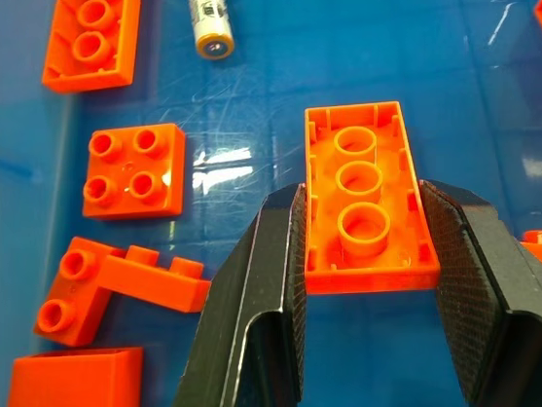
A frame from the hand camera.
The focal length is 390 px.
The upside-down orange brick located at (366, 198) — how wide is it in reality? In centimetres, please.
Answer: 2.9 cm
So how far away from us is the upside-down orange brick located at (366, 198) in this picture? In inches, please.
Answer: 3.8 in
